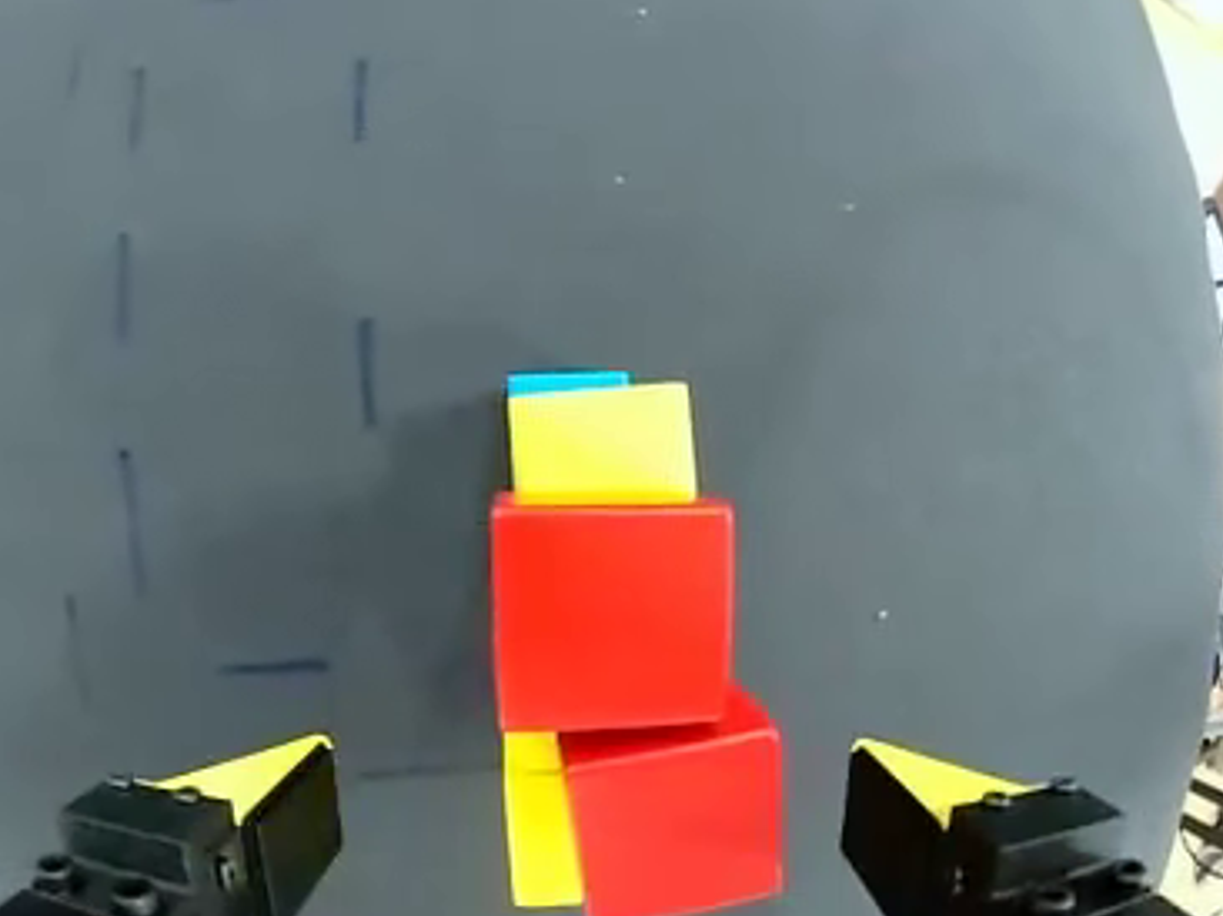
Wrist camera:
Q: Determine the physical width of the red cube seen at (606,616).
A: about 30 millimeters
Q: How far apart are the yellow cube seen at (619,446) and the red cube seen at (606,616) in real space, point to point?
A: about 37 millimeters
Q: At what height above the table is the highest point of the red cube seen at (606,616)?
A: about 118 millimeters
